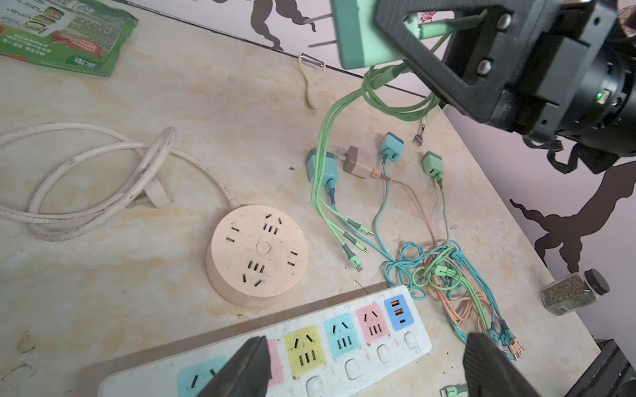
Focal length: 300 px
<question>Please tell me the depth of point <477, 323> as seen from the camera.
[1] 17 inches
[2] 10 inches</question>
<answer>1</answer>
<question>What distance separates point <414, 30> from point <434, 393>?
[1] 30 inches
[2] 15 inches</question>
<answer>2</answer>
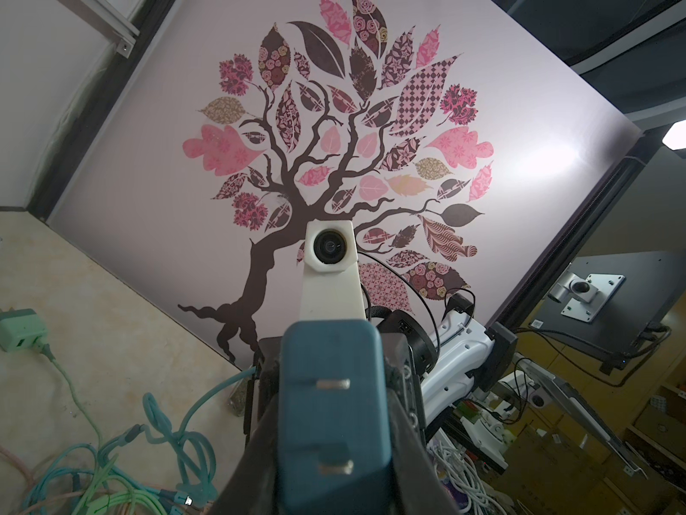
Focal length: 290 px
<question>Please tell me the depth of point <566, 179> as seen from the camera.
[1] 76 inches
[2] 26 inches
[3] 45 inches
[4] 16 inches</question>
<answer>2</answer>
<question>What distance separates point <167, 383> from point <567, 216>?
[1] 20 inches
[2] 11 inches
[3] 61 inches
[4] 35 inches</question>
<answer>4</answer>
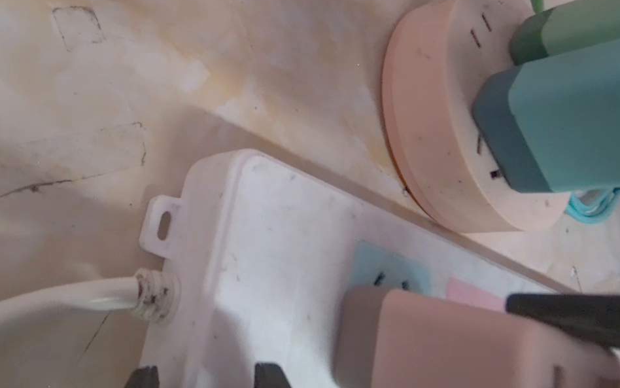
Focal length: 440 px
<question>Please tell me the depth of point <265, 337> as seen from the camera.
[1] 9 inches
[2] 4 inches</question>
<answer>2</answer>
<question>What distance separates point <558, 381> from point <360, 129>?
[1] 4 inches
[2] 7 inches
[3] 3 inches
[4] 11 inches</question>
<answer>1</answer>
